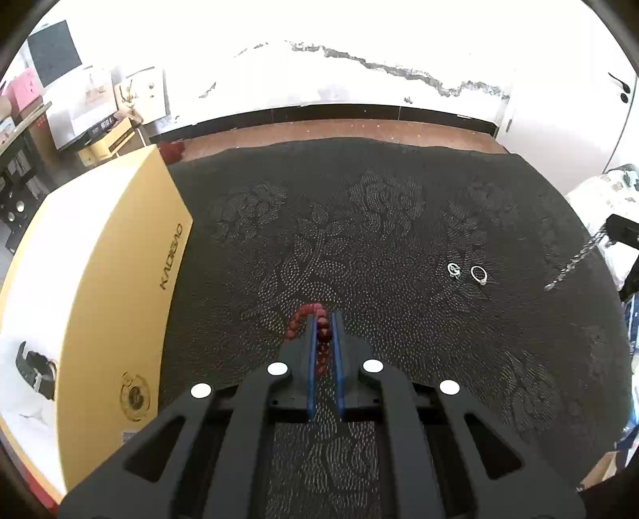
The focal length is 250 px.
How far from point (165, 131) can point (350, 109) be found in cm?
122.1

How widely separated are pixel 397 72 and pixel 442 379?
156.1cm

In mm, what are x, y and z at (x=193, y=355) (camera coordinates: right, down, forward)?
(-107, 81, 174)

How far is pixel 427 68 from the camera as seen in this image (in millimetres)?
1046

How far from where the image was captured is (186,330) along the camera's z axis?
18.7 cm

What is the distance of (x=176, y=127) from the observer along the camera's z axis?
4.063 ft

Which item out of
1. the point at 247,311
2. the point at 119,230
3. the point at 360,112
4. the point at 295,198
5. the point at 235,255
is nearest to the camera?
the point at 119,230

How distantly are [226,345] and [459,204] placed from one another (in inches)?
11.86

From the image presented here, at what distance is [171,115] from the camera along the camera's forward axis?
1161 millimetres

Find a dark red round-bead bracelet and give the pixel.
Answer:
(323,325)

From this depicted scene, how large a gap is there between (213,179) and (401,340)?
0.303m

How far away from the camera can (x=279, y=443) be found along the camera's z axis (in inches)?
5.41

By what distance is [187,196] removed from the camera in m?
0.288

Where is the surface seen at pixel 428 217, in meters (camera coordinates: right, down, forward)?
(0.122, -0.047, 0.255)

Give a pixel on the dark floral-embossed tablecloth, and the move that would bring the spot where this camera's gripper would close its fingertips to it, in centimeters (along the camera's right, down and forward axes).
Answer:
(360,240), offset (3.9, -5.3, 10.8)

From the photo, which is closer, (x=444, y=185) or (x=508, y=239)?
(x=508, y=239)

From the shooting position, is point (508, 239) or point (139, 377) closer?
point (139, 377)

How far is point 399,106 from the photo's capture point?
1.271 metres

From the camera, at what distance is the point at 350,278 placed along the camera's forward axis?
0.704 feet
